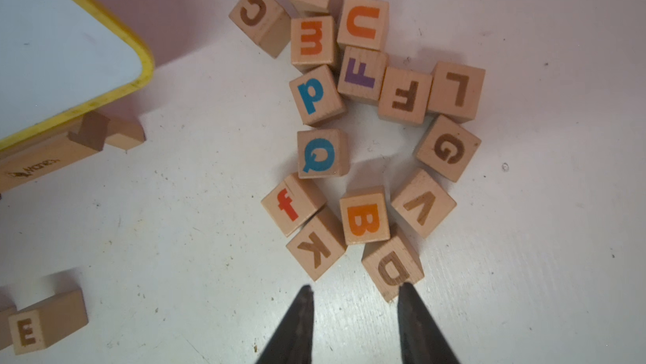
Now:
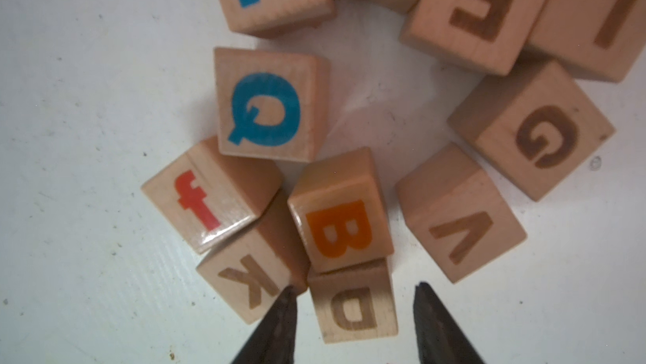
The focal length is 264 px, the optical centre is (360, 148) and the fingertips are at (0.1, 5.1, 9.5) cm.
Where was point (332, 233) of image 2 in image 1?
[359, 220]
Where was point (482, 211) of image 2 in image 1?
[428, 191]
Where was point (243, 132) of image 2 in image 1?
[309, 166]
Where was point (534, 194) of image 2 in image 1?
[452, 178]
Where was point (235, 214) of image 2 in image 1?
[306, 210]
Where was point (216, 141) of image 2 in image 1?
[297, 173]
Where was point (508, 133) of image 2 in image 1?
[430, 149]
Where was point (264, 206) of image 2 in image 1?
[320, 205]
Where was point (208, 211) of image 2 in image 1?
[293, 209]
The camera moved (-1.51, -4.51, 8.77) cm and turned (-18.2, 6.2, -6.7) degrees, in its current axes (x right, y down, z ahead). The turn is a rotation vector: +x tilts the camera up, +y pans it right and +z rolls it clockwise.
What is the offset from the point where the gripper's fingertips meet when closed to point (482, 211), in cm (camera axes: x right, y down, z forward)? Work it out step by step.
In image 1: (428, 191)
Lens distortion: small
Corrected for the turn = (428, 191) rotated by (18.2, -6.2, 6.7) degrees = (397, 112)
Parallax in y = 112 − 211 = -99 px
Pixels from centre = 112 − 148 = -36 px
Depth = (focal length × move down − pixels from centre × move ahead) ÷ parallax = (264 × (-4.51) − (-36) × 8.77) ÷ (-99) = (-1190.64 − (-315.72)) ÷ (-99) = -874.92 ÷ (-99) = 8.8 cm
Right of the camera = (x − centre x) × depth ÷ focal length = (482 − 360) × 8.8 ÷ 264 = 4.1 cm
Down from the camera = (y − centre y) × depth ÷ focal length = (211 − 148) × 8.8 ÷ 264 = 2.1 cm
Offset = (right, down, depth) − fingertips = (4.1, 2.1, 8.8) − (0.1, 5.1, 9.5) = (4.0, -3.0, -0.7) cm
Would closing now pinch that exact spot? no
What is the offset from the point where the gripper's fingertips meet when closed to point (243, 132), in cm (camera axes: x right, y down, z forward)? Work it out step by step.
In image 1: (309, 166)
Lens distortion: small
Corrected for the turn = (309, 166) rotated by (18.2, -6.2, 6.7) degrees = (279, 72)
Parallax in y = 72 − 132 = -60 px
Pixels from centre = 72 − 148 = -76 px
Depth = (focal length × move down − pixels from centre × move ahead) ÷ parallax = (264 × (-4.51) − (-76) × 8.77) ÷ (-60) = (-1190.64 − (-666.52)) ÷ (-60) = -524.12 ÷ (-60) = 8.7 cm
Right of the camera = (x − centre x) × depth ÷ focal length = (243 − 360) × 8.7 ÷ 264 = -3.9 cm
Down from the camera = (y − centre y) × depth ÷ focal length = (132 − 148) × 8.7 ÷ 264 = -0.5 cm
Offset = (right, down, depth) − fingertips = (-3.9, -0.5, 8.7) − (0.1, 5.1, 9.5) = (-4.0, -5.6, -0.8) cm
Would closing now pinch that exact spot? no
